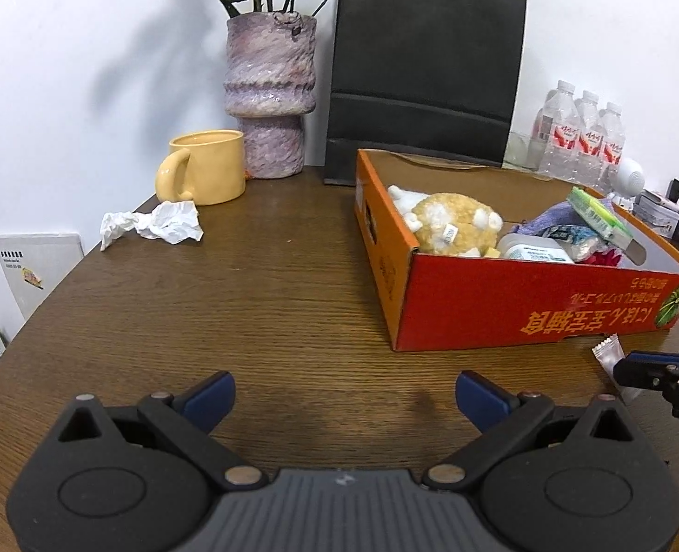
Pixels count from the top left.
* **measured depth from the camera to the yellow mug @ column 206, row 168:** 36.4 centimetres
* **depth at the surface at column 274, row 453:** 14.7 centimetres
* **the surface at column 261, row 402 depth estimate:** 17.2 centimetres
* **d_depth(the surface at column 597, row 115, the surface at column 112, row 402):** 30.2 centimetres
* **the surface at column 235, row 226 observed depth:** 34.5 centimetres
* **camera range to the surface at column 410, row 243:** 17.3 centimetres
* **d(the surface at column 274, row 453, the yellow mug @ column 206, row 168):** 32.3 centimetres
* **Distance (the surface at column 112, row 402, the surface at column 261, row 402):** 8.9 centimetres
